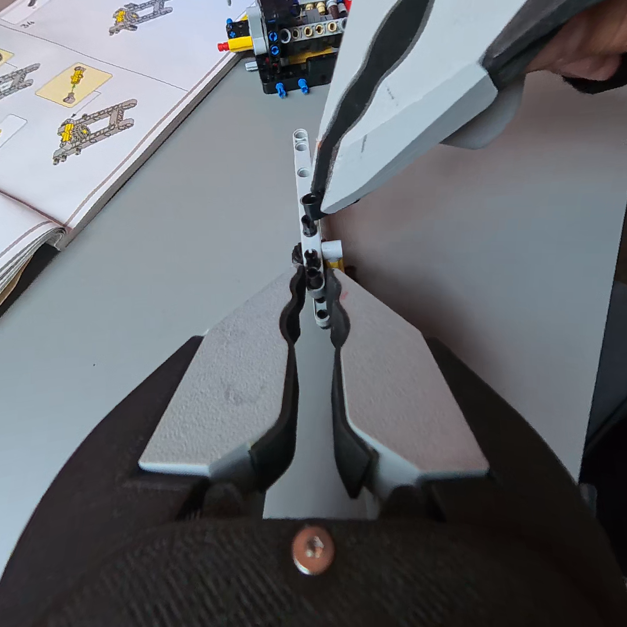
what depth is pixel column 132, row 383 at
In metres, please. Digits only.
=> 0.170
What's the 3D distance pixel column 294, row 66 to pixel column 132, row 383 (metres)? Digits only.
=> 0.235
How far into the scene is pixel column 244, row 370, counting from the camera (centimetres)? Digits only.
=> 8.5
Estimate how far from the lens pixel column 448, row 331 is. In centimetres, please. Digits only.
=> 18.0
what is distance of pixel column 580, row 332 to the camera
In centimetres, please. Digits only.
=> 17.9
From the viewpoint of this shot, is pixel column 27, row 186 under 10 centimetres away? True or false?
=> False
